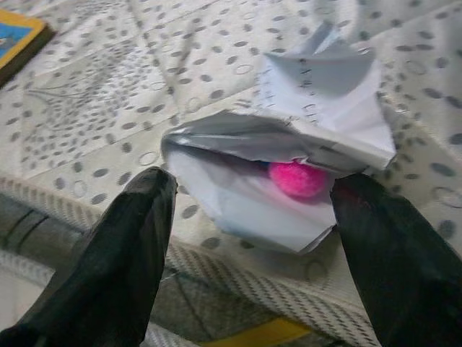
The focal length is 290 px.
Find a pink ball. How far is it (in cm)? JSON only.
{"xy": [297, 178], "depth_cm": 10.4}
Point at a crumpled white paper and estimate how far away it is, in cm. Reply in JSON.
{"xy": [289, 155], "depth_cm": 10.3}
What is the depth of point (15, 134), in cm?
18.8
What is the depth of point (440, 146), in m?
0.127
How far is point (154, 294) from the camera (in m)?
0.082
